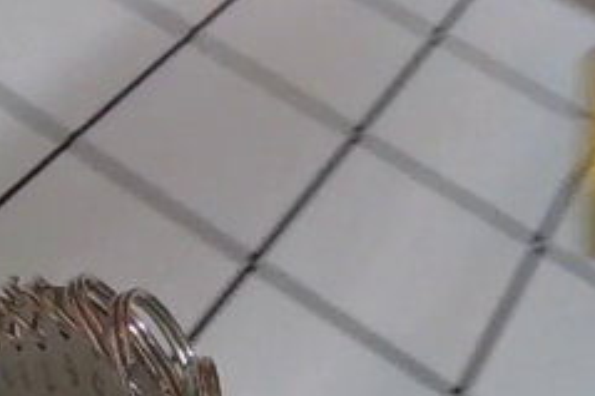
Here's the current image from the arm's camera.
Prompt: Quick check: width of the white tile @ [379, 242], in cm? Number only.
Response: 9.2

